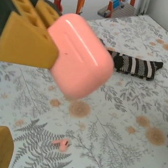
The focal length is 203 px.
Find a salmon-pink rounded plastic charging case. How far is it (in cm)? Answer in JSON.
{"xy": [80, 55], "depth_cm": 13.6}
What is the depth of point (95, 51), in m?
0.137
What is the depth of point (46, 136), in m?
0.385
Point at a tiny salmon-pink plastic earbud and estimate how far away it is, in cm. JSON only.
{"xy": [62, 143], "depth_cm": 36.8}
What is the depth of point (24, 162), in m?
0.343
